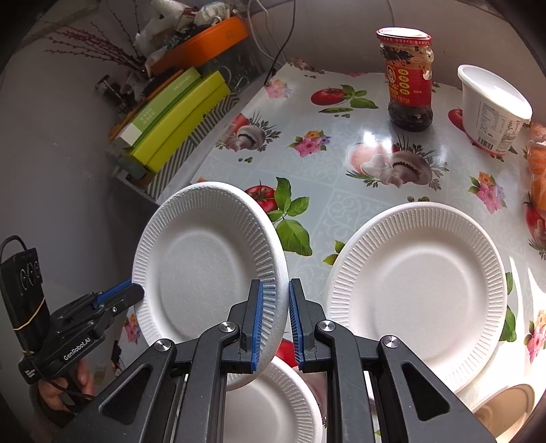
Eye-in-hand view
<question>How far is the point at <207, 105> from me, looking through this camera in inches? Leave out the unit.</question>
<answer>15.8</answer>
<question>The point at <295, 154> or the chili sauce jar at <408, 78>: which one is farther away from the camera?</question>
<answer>point at <295, 154></answer>
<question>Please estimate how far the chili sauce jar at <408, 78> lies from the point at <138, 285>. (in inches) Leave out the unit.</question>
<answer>14.2</answer>
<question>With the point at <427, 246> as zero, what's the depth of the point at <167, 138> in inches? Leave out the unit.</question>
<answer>8.6</answer>
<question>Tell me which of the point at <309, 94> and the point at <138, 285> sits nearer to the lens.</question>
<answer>point at <138, 285></answer>
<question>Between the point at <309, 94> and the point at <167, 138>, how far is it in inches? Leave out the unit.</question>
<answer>11.7</answer>
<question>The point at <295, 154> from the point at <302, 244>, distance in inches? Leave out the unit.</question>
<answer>5.3</answer>
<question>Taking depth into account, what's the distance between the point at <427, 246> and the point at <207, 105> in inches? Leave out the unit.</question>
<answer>19.2</answer>
